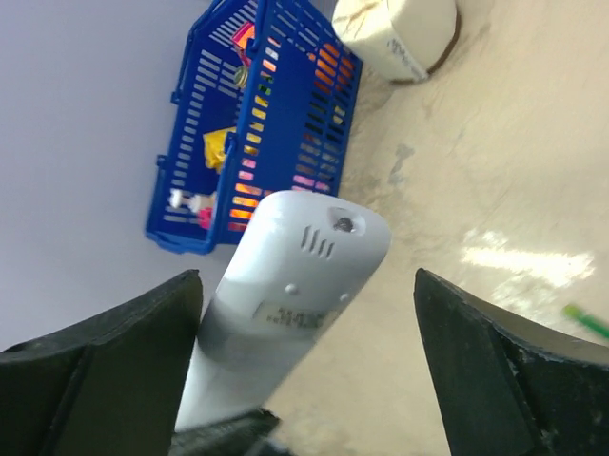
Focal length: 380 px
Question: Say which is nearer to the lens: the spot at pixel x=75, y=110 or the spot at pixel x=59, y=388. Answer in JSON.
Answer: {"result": "spot at pixel x=59, y=388"}

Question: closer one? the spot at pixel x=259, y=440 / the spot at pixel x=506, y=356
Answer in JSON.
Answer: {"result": "spot at pixel x=506, y=356"}

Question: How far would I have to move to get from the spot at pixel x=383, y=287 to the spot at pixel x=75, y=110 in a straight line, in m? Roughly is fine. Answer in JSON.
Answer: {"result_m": 0.56}

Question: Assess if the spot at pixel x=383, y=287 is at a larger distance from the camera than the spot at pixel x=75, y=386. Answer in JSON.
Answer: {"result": true}

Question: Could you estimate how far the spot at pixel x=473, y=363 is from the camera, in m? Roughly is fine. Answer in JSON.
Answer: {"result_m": 0.10}

